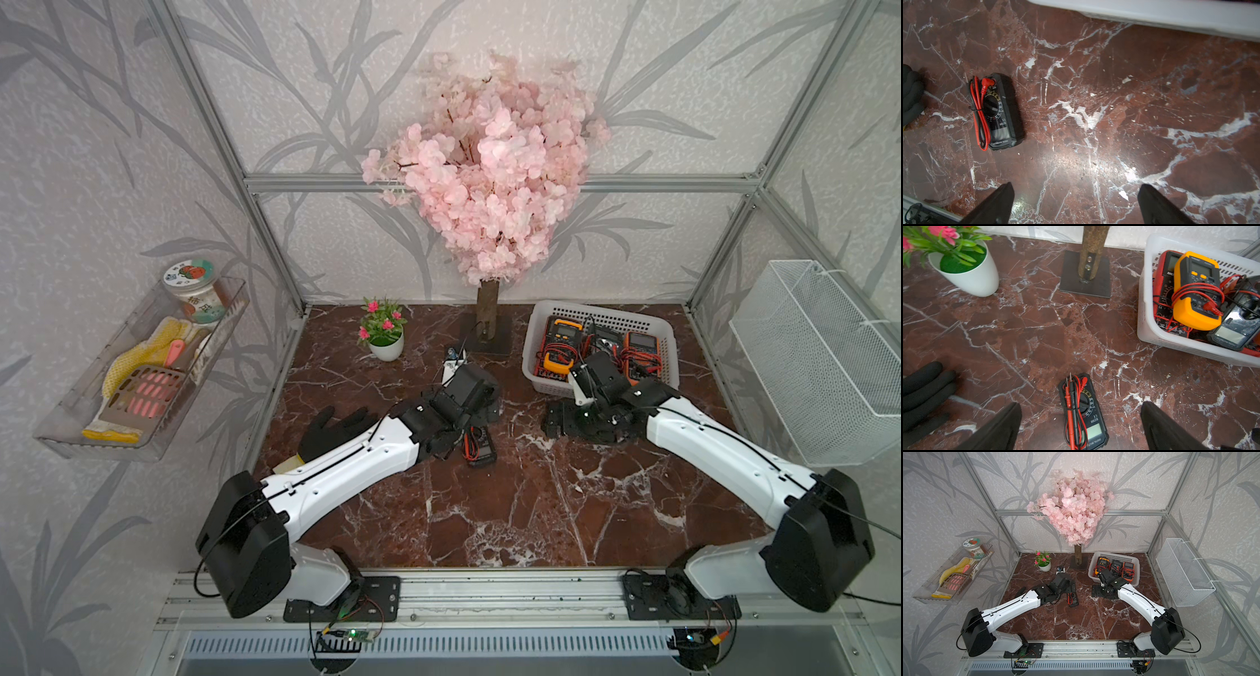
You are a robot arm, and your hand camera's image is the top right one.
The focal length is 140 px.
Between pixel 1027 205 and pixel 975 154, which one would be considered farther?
pixel 975 154

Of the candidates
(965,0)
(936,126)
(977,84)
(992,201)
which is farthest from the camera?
(936,126)

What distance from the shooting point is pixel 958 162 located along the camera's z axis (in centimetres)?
30.3

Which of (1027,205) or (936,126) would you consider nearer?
(1027,205)

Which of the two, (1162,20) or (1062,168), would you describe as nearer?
(1162,20)

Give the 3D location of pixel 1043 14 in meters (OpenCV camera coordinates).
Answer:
(-0.060, -0.145, 0.213)

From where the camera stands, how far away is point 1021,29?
22.6 centimetres

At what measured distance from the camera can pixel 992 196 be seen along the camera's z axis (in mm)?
77

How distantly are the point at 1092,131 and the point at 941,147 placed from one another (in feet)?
1.218

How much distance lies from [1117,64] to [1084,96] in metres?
0.063

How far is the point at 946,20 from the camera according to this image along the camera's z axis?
0.872ft

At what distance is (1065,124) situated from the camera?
224mm

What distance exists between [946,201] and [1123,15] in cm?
51.9

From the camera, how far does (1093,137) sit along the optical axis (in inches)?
8.47

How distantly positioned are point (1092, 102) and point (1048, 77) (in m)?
0.082

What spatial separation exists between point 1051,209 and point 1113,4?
0.292 metres

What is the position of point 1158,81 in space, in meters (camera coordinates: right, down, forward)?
(0.102, -0.037, 0.185)

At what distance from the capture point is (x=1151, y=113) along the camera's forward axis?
0.191 meters

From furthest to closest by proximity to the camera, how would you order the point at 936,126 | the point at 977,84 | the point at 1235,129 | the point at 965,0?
the point at 936,126, the point at 965,0, the point at 977,84, the point at 1235,129

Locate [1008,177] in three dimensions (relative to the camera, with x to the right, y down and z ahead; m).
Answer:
(-0.148, 0.124, 0.269)

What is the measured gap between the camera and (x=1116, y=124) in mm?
204

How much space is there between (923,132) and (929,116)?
0.163 feet

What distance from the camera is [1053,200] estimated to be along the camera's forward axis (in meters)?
0.247
